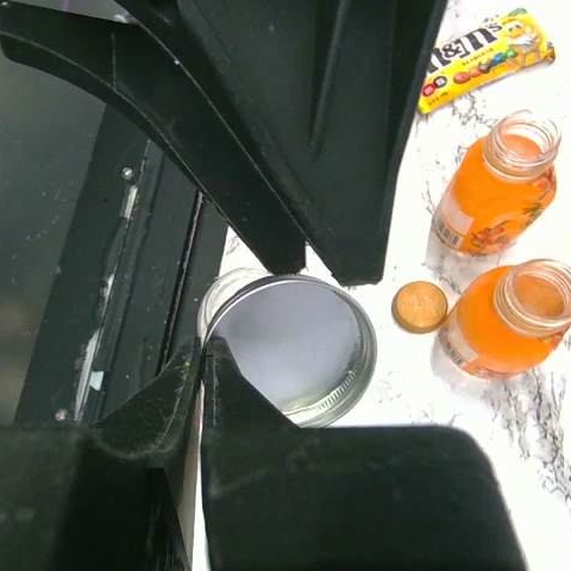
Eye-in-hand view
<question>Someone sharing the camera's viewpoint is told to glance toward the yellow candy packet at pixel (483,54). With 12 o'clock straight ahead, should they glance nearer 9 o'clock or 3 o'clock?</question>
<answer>3 o'clock.</answer>
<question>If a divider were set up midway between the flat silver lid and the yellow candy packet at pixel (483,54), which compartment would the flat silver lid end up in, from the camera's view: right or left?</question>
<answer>Left.</answer>
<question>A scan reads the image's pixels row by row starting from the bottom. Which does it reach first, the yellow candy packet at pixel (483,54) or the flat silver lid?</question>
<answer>The flat silver lid.</answer>
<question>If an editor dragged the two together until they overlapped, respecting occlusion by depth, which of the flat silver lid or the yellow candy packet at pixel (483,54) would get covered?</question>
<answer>The yellow candy packet.</answer>
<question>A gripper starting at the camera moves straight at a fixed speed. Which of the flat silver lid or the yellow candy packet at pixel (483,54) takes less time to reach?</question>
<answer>The flat silver lid.</answer>
